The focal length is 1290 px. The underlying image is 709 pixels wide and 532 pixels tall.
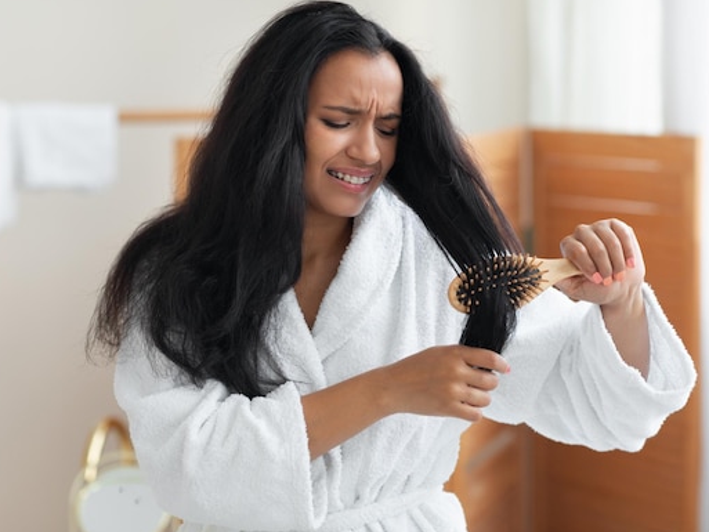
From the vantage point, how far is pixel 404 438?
1.39m

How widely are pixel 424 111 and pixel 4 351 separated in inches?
63.6

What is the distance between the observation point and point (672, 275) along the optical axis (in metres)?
2.59

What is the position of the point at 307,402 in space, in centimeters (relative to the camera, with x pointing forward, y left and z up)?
(128, 5, -14)

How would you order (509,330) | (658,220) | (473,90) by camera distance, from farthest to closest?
(473,90), (658,220), (509,330)

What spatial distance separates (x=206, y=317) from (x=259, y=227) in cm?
11

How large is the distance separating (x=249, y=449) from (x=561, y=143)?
5.37 ft

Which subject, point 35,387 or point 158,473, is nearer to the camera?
point 158,473

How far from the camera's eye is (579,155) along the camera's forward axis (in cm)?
273

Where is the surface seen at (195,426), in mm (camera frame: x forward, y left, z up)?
(1290, 159, -160)

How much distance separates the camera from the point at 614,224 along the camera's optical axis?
4.14ft

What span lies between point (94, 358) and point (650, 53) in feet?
4.46

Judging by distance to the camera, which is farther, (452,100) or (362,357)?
(452,100)

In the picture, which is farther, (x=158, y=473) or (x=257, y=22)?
(x=257, y=22)

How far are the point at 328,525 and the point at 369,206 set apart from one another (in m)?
0.35

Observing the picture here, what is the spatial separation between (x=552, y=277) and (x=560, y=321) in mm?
181

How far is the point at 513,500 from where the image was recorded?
2906mm

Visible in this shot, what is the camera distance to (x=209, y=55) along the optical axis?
283 cm

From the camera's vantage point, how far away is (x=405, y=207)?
4.85ft

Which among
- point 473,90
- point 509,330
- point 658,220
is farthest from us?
point 473,90

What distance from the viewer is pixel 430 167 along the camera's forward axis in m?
1.41

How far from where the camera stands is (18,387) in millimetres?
2753

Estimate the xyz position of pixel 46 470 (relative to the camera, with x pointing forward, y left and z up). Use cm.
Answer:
(283, 68, -45)
